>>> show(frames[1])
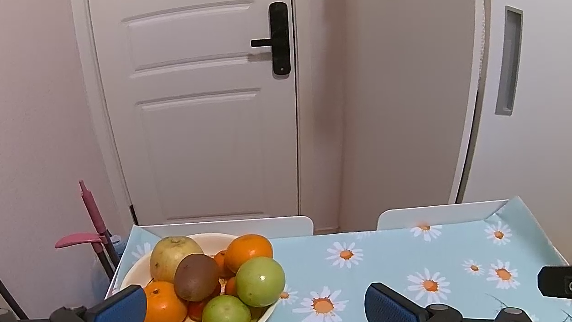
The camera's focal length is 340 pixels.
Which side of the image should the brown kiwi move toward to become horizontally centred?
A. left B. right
B
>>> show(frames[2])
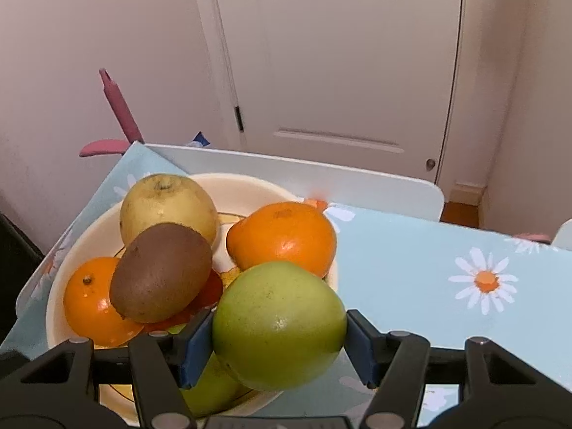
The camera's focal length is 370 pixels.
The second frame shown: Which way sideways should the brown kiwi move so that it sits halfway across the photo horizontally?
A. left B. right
B
